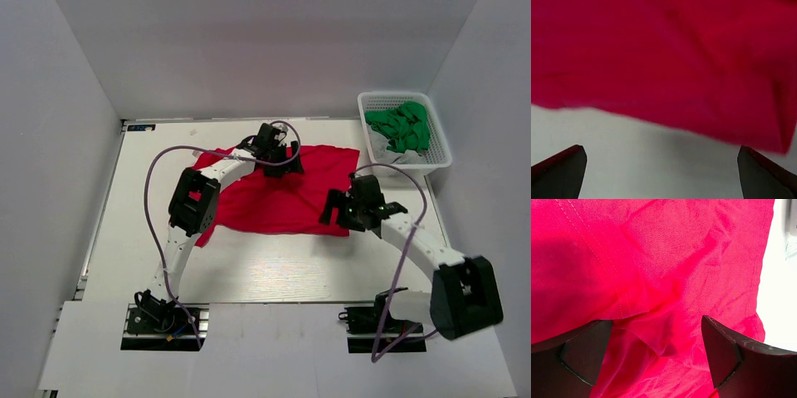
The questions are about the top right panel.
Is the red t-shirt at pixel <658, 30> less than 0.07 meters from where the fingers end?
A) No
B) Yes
A
